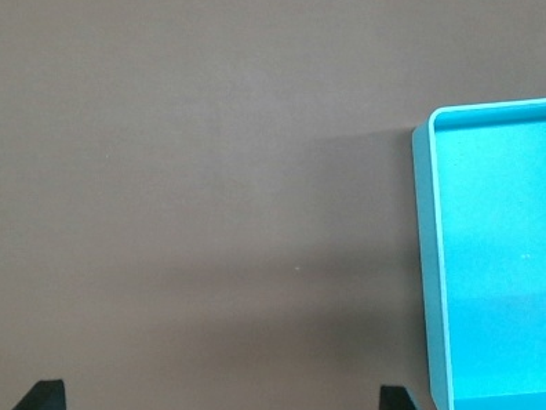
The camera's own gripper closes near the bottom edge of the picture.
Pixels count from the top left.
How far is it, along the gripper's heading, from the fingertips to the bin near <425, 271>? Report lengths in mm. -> 383 mm.
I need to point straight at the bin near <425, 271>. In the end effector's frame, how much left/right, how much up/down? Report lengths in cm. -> Right 18.3 cm, then down 5.5 cm.
